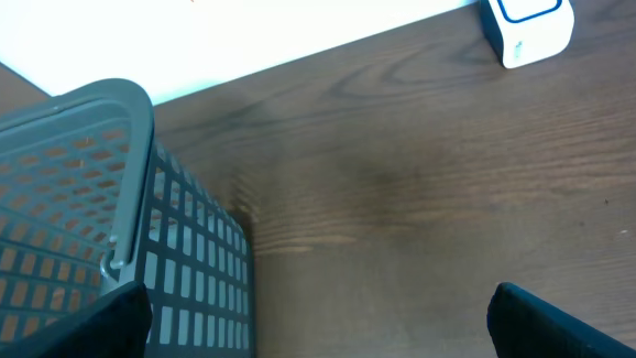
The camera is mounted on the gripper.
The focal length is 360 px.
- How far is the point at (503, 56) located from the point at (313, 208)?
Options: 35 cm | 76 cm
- 35 cm
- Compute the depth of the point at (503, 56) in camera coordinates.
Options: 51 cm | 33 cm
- 51 cm
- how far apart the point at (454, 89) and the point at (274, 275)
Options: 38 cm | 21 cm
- 38 cm
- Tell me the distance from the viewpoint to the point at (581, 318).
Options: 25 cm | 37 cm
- 37 cm
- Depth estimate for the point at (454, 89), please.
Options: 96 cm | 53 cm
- 53 cm
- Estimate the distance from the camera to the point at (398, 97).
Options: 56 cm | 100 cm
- 56 cm
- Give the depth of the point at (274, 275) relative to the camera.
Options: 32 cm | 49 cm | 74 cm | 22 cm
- 49 cm
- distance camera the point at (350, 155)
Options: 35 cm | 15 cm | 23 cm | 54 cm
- 54 cm
